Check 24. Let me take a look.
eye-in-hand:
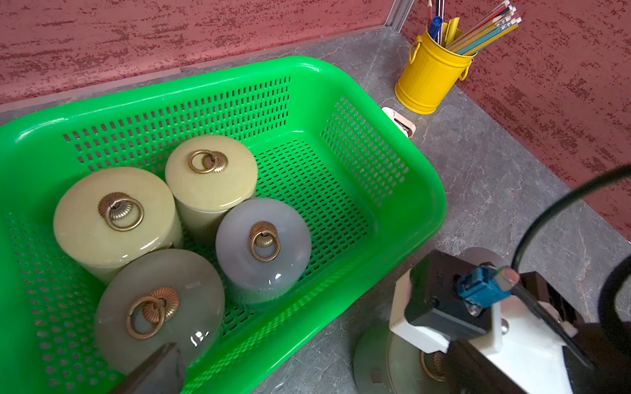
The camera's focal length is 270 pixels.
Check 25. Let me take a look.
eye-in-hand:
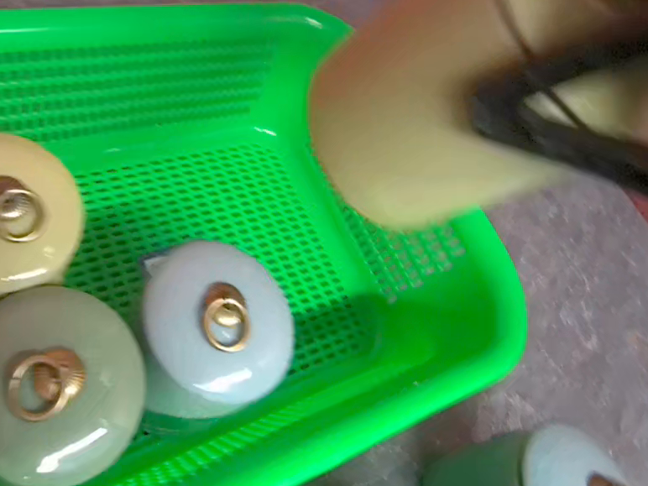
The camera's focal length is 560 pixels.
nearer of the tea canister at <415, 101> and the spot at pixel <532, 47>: the spot at pixel <532, 47>
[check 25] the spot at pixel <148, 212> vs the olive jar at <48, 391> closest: the olive jar at <48, 391>
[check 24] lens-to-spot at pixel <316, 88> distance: 38 cm
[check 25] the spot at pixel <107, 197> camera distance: 37 cm
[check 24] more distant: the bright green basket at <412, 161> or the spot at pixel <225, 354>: the bright green basket at <412, 161>
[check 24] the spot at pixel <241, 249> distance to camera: 22 cm
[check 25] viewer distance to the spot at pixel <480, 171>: 20 cm
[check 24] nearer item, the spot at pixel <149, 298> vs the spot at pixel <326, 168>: the spot at pixel <149, 298>
